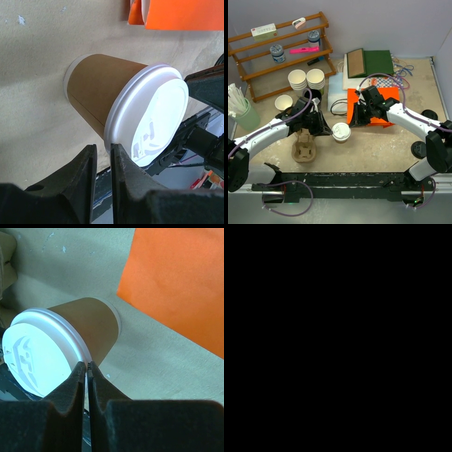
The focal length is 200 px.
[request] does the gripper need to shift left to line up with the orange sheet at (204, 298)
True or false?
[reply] False
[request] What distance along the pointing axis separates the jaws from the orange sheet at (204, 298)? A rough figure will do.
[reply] 14 mm
